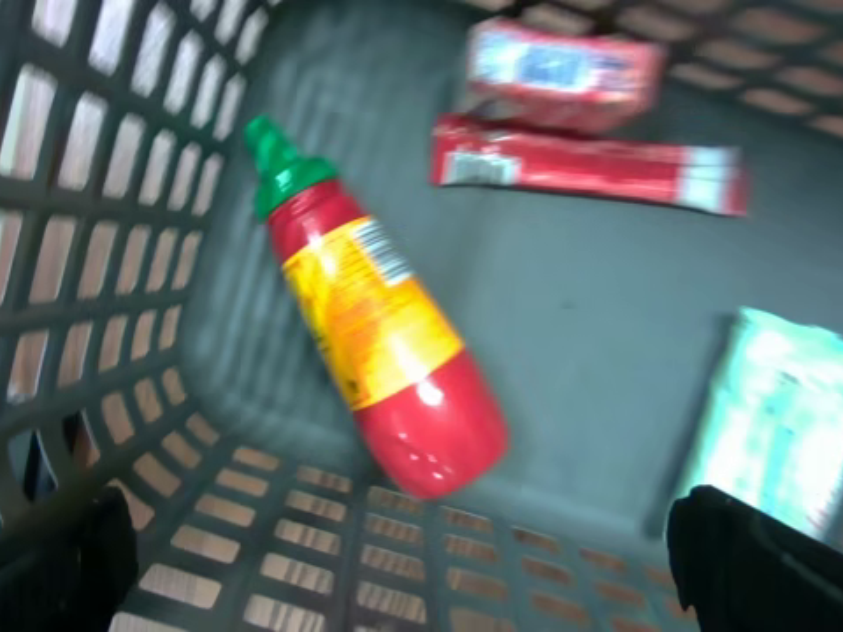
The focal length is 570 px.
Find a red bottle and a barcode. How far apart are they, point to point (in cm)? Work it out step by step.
Red bottle: at (415, 392), depth ≈ 22.9 cm
Barcode: at (371, 239), depth ≈ 24.2 cm
Offset across the image ≈ 6.6 cm
Depth offset = 24.2 - 22.9 = 1.3 cm
Straight-line distance = sqrt(offset across the image^2 + depth offset^2) = sqrt(6.6^2 + 1.3^2) = 6.7 cm
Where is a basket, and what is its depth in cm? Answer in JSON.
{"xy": [111, 227], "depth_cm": 19.4}
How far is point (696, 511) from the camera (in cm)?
9.4
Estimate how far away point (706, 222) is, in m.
0.285
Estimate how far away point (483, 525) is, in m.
0.281
